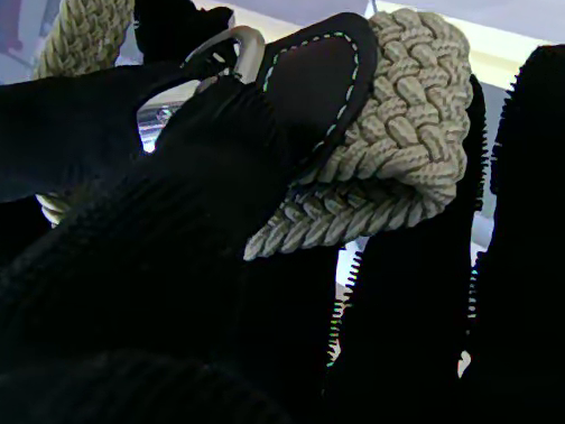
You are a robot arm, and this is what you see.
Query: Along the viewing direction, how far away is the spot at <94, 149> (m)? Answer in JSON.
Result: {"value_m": 0.125}
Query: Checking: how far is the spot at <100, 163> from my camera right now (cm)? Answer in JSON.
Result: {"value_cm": 12.6}
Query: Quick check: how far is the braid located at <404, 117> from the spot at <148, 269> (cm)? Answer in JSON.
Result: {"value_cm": 4.8}
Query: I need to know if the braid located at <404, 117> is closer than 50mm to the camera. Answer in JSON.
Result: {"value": false}
